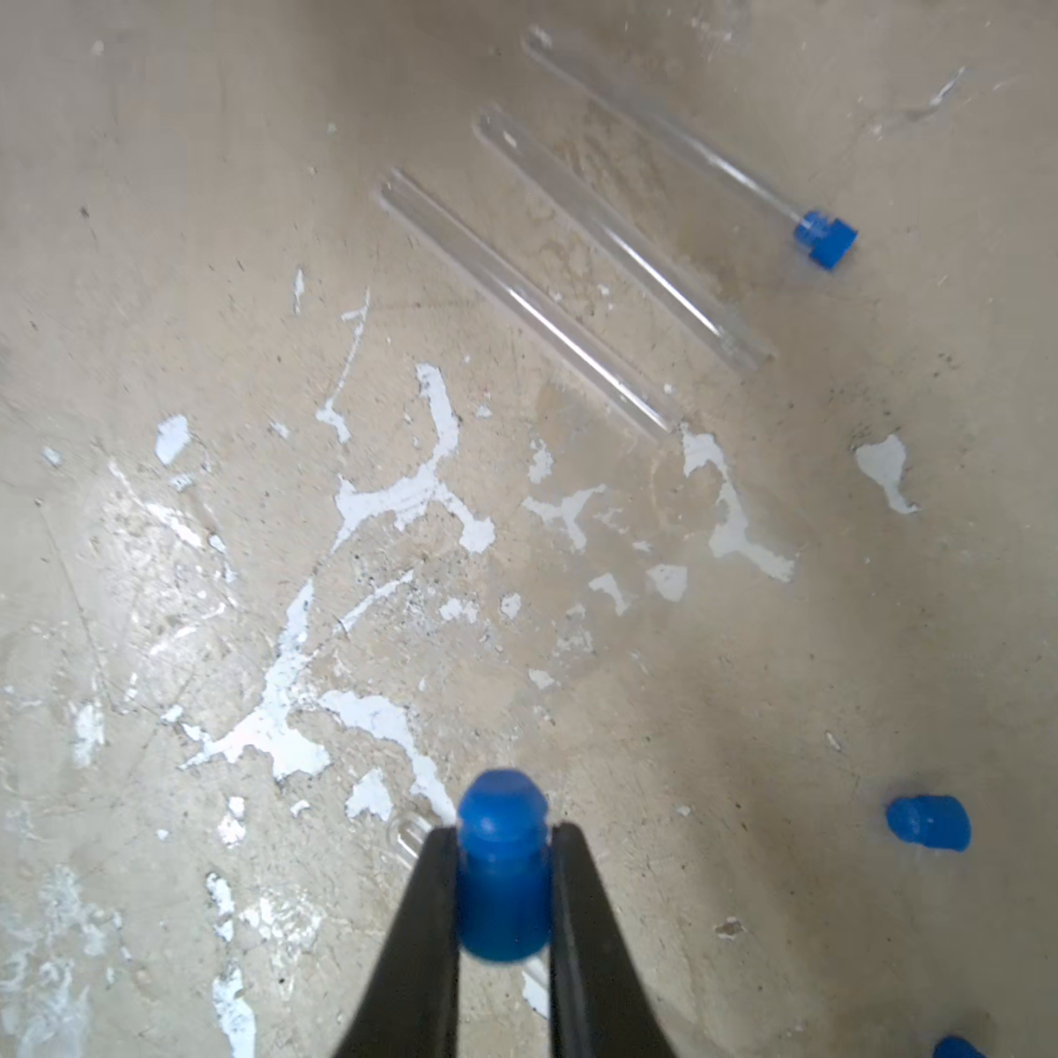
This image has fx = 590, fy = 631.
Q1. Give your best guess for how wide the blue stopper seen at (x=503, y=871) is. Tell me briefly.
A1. Best guess: 13 millimetres.

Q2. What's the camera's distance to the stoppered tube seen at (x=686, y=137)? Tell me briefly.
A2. Depth: 254 millimetres.

